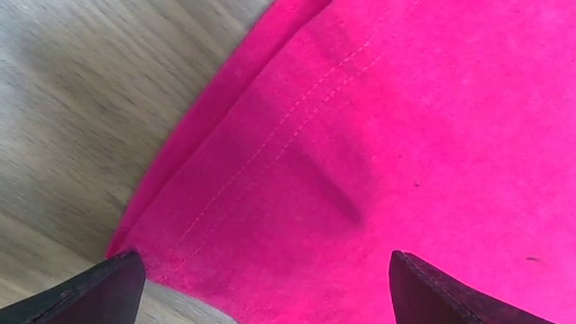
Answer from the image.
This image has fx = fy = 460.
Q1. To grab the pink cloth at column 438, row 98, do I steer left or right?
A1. right

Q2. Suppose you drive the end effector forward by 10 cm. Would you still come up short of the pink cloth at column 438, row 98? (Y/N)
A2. N

